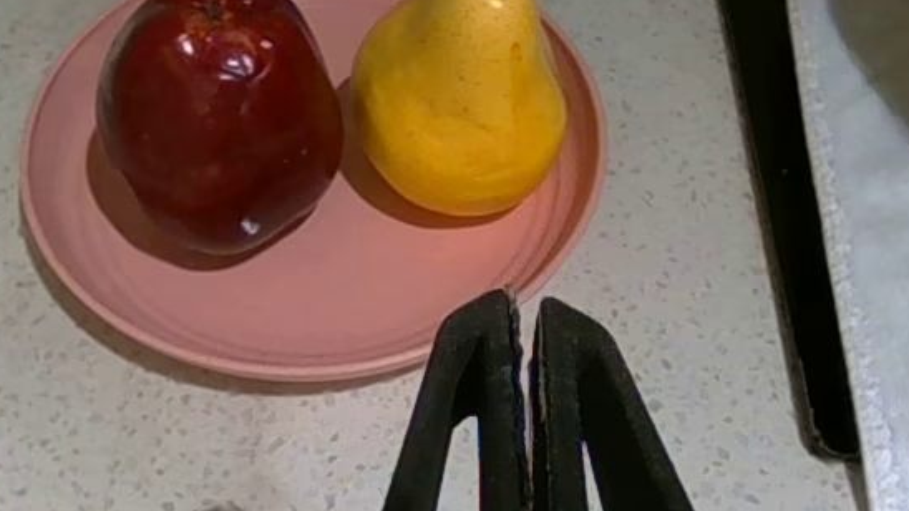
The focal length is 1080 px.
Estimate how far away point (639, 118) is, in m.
0.385
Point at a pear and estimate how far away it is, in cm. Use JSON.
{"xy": [458, 100], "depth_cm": 32.1}
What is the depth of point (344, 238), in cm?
35.4
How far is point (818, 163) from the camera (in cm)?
36.3
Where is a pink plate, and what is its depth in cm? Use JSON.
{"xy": [317, 312], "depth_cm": 33.9}
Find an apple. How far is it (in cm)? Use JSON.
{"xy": [214, 100], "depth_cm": 30.3}
